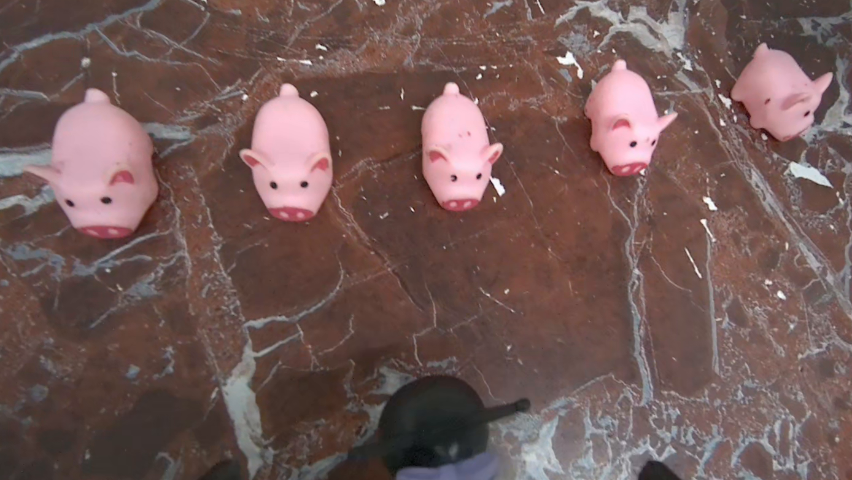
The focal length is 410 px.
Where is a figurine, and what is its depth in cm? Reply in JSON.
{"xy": [620, 106], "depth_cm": 19.8}
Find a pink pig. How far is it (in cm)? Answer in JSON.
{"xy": [100, 175], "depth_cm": 14.7}
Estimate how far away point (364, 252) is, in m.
0.182
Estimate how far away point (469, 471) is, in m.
0.118
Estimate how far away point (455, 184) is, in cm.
17.7
